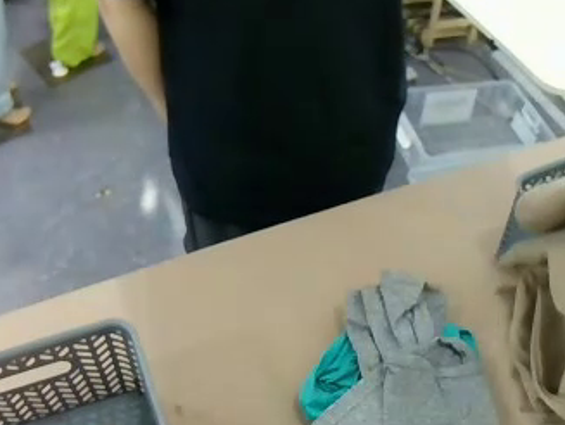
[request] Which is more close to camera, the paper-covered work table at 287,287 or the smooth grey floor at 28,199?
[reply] The paper-covered work table.
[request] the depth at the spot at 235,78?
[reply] Around 720 mm.
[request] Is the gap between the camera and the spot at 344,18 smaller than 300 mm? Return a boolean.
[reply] False
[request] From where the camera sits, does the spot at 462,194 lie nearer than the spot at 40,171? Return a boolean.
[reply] True
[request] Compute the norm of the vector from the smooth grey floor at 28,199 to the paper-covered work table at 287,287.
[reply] Around 1494 mm.
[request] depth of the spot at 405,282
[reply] Around 645 mm.
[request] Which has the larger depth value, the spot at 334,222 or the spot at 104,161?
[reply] The spot at 104,161.
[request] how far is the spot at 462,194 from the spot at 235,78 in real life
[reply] Around 336 mm.
